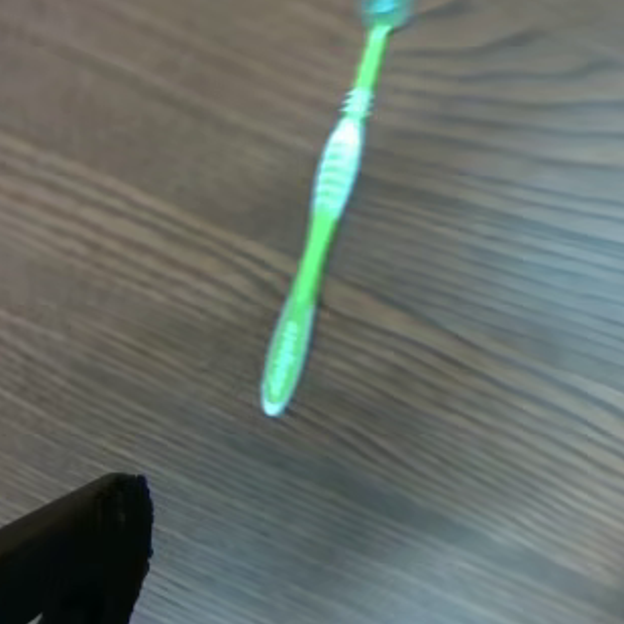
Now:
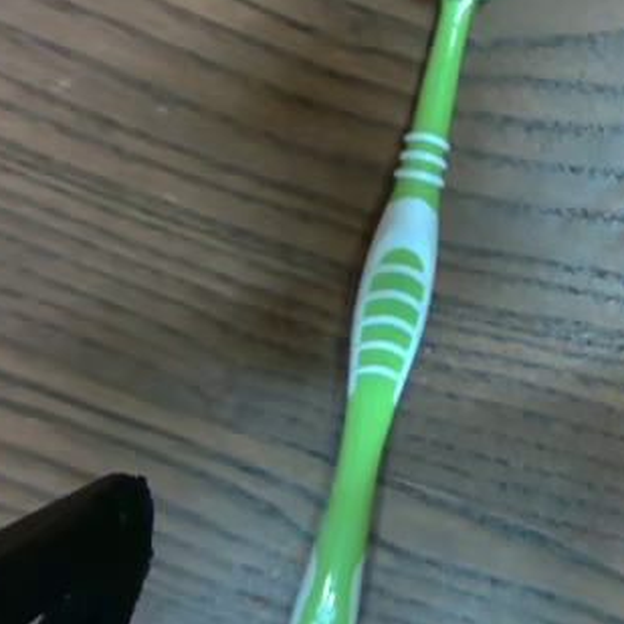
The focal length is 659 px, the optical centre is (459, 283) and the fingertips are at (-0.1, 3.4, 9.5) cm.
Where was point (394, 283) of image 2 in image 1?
[336, 156]
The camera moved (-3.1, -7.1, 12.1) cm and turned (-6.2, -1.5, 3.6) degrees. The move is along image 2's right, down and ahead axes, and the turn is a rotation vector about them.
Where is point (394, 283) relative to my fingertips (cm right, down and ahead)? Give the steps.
Same point in image 1: (336, 156)
Lens distortion: small
Corrected for the turn = (336, 156) rotated by (6.2, 1.5, -3.6) degrees = (341, 89)
Shift in y = 89 - 283 = -194 px
Pixels from centre = 89 - 283 = -194 px
Depth = (focal length * move down - pixels from centre * move ahead) / shift = (659 * (-7.1) - (-194) * 12.1) / (-194) = (-4678.9 - (-2347.4)) / (-194) = -2331.5 / (-194) = 12.0 cm
Right of the camera = (x - centre x) * depth / focal length = (394 - 459) * 12.0 / 659 = -1.2 cm
Down from the camera = (y - centre y) * depth / focal length = (283 - 283) * 12.0 / 659 = 0.0 cm
From the fingertips = (right, down, depth) - fingertips = (-1.2, 0.0, 12.0) - (-0.1, 3.4, 9.5) = (-1.1, -3.4, 2.5) cm
Is that point where the fingertips would close? no
